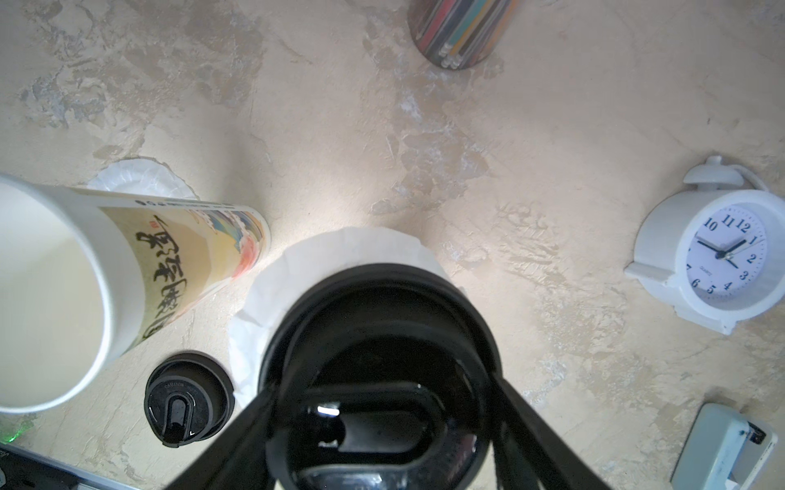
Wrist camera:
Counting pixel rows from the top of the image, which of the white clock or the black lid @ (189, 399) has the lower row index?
the white clock
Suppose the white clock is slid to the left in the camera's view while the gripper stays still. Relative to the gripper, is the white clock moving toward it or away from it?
toward it
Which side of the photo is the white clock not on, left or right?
left
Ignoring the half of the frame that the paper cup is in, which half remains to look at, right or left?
right
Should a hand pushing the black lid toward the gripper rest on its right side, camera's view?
no
